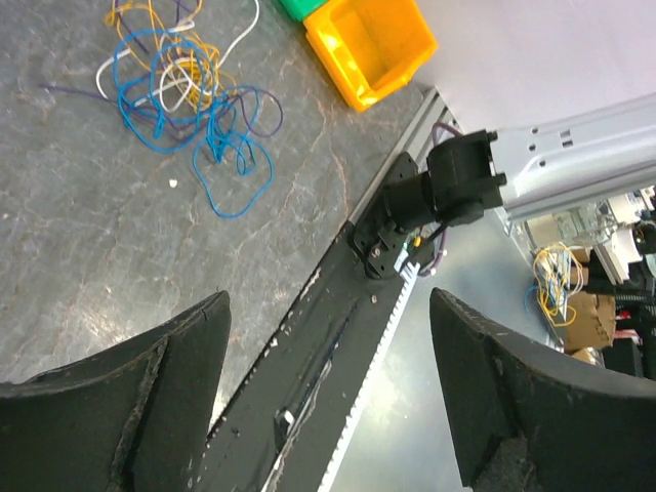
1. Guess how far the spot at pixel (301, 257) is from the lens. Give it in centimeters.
40 centimeters
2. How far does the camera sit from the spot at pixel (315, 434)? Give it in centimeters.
36 centimeters
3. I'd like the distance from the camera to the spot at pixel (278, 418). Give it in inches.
13 inches
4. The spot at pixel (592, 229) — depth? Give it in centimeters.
76 centimeters
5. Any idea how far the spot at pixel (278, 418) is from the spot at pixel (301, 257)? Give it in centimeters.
15 centimeters
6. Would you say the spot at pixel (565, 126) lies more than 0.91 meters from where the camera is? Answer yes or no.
no
